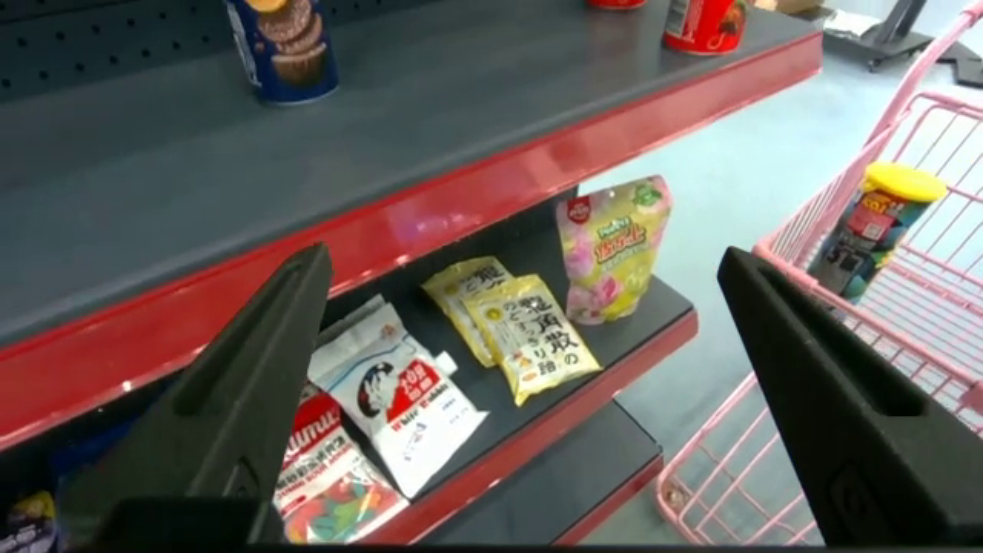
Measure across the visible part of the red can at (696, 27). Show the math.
True size ~ 6.2 cm
Edges: (665, 27), (742, 27)
Size in pixels = 742 - 665 = 77 px
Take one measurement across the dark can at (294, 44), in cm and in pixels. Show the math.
True size ~ 6.6 cm
Edges: (242, 56), (327, 38)
Size in pixels = sqrt((327 - 242)**2 + (56 - 38)**2) = 87 px
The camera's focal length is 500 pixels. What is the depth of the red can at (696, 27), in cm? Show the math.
Depth = focal length * true size / size in pixels = 500 * 6.2 / 77 = 40.3 cm
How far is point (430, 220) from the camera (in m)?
0.308
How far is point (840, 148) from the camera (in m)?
2.160
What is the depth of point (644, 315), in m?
0.755
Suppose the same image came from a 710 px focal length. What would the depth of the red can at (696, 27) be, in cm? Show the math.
Depth = focal length * true size / size in pixels = 710 * 6.2 / 77 = 57.2 cm
